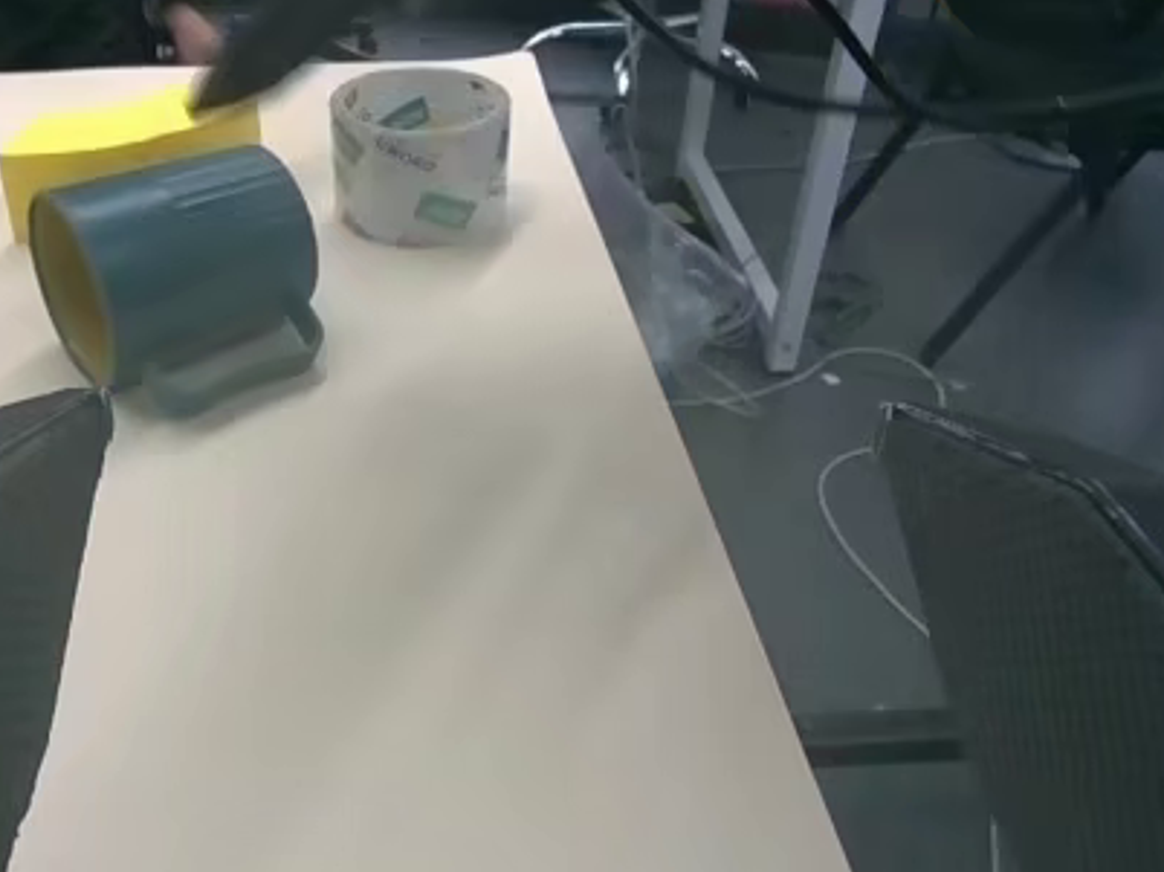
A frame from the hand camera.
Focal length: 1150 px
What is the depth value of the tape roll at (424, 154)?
21.7 inches

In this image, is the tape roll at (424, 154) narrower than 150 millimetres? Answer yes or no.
yes

